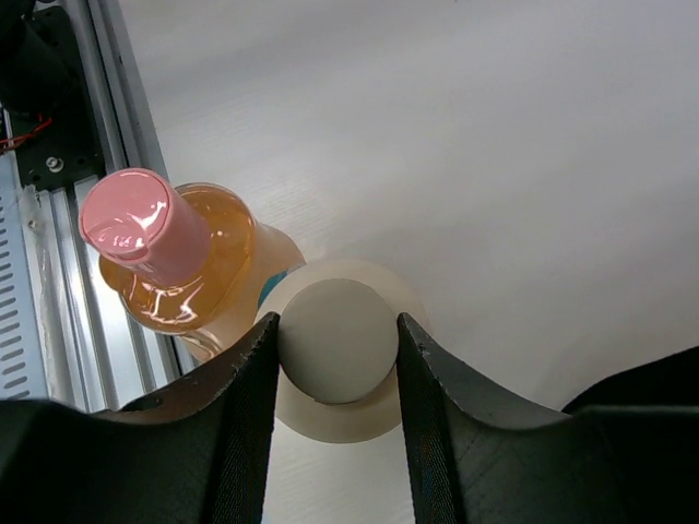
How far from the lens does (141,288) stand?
0.151 metres

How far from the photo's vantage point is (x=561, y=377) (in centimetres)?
29.3

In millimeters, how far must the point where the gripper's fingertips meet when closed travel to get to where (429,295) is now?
179

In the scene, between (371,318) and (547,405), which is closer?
(371,318)

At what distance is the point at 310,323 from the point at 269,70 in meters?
0.326

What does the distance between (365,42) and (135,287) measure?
0.330 metres

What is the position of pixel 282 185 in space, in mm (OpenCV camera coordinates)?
(-55, -66, 352)

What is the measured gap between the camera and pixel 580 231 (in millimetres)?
321

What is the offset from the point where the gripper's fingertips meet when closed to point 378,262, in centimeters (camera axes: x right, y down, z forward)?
(2.6, -2.3, 17.8)

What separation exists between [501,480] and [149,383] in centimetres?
31.1

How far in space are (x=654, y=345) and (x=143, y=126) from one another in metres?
0.445

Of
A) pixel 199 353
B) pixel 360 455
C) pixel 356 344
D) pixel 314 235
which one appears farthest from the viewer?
pixel 314 235

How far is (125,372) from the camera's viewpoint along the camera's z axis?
0.315 m

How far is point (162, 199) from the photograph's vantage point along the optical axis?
128 mm

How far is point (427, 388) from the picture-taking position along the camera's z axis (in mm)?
96

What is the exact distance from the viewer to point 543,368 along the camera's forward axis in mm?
296

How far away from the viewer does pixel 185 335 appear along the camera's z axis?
17.1 centimetres

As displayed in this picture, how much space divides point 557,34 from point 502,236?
201 millimetres

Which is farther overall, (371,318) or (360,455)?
(360,455)

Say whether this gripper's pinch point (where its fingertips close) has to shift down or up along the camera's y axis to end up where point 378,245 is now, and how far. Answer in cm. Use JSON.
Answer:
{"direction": "up", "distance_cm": 3.6}

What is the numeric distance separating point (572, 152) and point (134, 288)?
13.11 inches

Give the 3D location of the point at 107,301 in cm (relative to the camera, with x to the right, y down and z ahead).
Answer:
(-18.9, 2.8, 33.2)

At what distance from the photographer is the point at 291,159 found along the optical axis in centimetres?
35.8

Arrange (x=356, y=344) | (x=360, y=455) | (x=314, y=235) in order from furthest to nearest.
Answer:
(x=314, y=235)
(x=360, y=455)
(x=356, y=344)

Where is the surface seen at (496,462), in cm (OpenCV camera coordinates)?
(1.9, 2.5, 5.4)

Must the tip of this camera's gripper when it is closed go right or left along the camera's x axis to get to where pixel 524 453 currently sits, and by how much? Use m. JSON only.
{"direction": "right", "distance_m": 0.023}
